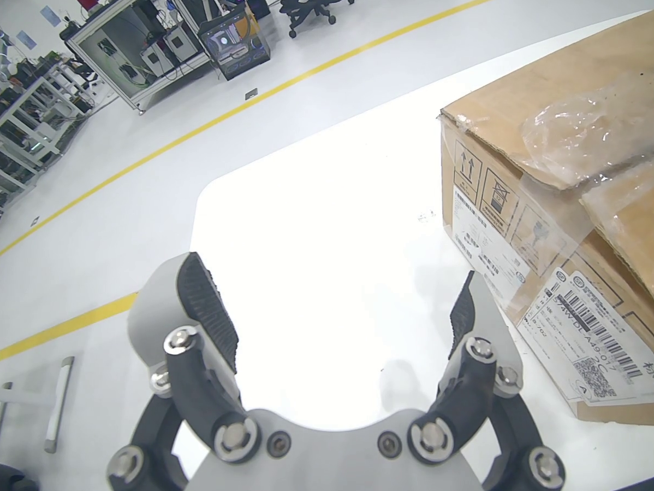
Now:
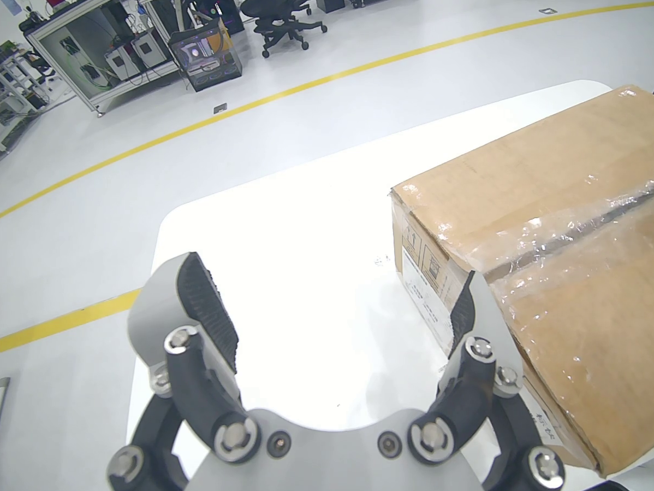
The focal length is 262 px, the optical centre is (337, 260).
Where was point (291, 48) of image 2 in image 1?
[318, 25]
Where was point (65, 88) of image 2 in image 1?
[108, 90]
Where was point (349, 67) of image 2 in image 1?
[379, 36]
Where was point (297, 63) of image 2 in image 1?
[325, 39]
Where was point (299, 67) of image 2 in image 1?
[327, 43]
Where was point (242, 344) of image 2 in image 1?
[279, 308]
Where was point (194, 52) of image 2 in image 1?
[223, 40]
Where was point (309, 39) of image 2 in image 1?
[336, 12]
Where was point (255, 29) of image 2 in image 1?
[281, 10]
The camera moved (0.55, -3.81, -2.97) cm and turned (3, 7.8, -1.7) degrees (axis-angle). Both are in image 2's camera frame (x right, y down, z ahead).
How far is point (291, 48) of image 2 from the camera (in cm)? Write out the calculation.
In image 1: (318, 25)
Lens distortion: too large to triangulate
Depth ≈ 240.5 cm
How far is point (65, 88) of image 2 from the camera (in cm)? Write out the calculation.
In image 1: (108, 90)
Lens distortion: too large to triangulate
Depth ≈ 333.5 cm
